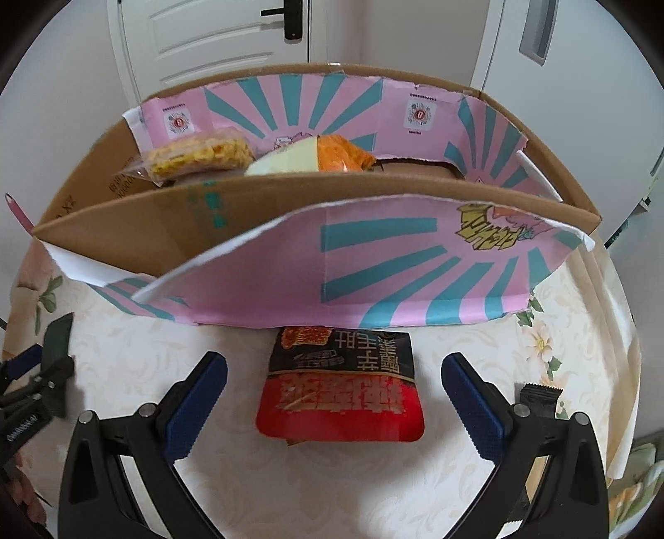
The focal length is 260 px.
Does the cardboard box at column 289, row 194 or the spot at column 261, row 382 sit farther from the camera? spot at column 261, row 382
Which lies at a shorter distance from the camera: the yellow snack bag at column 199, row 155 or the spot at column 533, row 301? yellow snack bag at column 199, row 155
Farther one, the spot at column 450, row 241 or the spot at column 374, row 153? spot at column 374, row 153
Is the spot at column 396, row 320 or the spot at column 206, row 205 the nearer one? spot at column 206, row 205
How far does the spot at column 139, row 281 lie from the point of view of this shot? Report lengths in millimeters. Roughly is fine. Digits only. 85
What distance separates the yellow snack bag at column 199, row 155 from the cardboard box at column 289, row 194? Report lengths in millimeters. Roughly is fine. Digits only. 123
